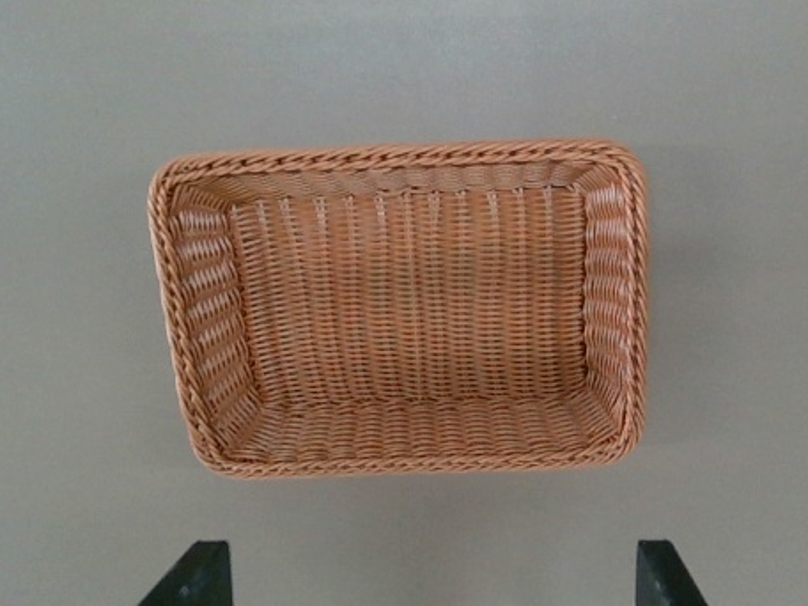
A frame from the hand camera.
Prompt: By how much, and which way, is the yellow basket at pixel (x=392, y=307) off to the side of the gripper?
[1] left by 5.9 centimetres
[2] right by 5.9 centimetres
Response: [1]

Prompt: What's the along-axis gap between the gripper tips and the yellow basket at pixel (x=392, y=307)?
[1] 38.7 centimetres
[2] 79.9 centimetres
[3] 114.7 centimetres
[4] 55.6 centimetres
Response: [1]

